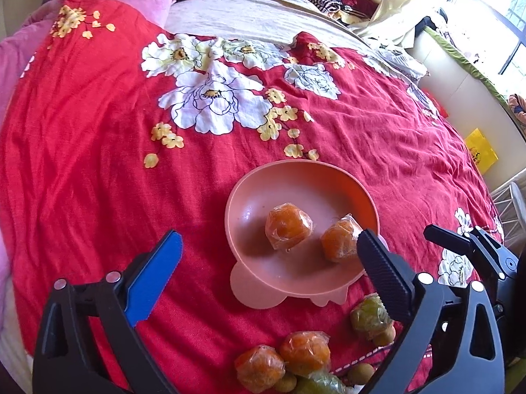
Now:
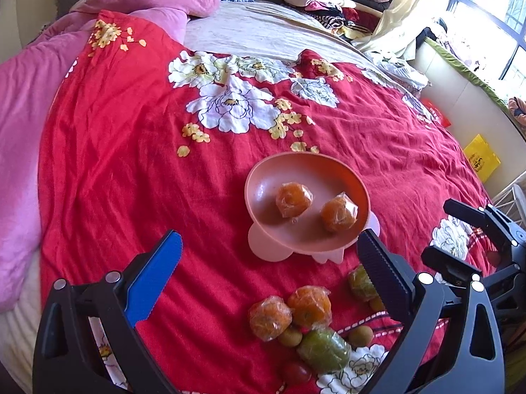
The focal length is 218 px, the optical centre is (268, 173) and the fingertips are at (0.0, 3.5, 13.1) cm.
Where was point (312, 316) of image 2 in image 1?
[309, 367]
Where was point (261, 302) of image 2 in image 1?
[249, 355]
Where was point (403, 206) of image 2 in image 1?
[414, 224]
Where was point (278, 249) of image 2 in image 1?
[269, 293]
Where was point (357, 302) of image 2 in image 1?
[358, 338]
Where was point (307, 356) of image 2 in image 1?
out of view
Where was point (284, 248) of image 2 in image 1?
[276, 291]
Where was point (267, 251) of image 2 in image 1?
[255, 296]
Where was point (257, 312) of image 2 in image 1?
[245, 369]
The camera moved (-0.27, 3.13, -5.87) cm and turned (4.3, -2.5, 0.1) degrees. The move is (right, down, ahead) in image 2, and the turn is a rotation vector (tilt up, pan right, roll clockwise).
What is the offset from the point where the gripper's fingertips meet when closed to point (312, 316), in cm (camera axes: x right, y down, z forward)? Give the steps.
Match in image 1: (309, 367)
Lens distortion: too large to triangulate
Estimated depth ≈ 16.2 cm
Right of the camera ≈ 3.9 cm
Down from the camera ≈ 12.8 cm
Offset = (right, down, depth) − fingertips = (3.9, 12.8, 16.2) − (0.0, 3.5, 13.1) = (3.9, 9.3, 3.1) cm
Between the fingers? no
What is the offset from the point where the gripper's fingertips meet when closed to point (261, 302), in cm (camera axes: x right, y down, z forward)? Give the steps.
Match in image 1: (249, 355)
Lens distortion: too large to triangulate
Estimated depth ≈ 16.9 cm
Right of the camera ≈ -0.6 cm
Down from the camera ≈ 11.4 cm
Offset = (right, down, depth) − fingertips = (-0.6, 11.4, 16.9) − (0.0, 3.5, 13.1) = (-0.6, 7.9, 3.8) cm
Between the fingers? no
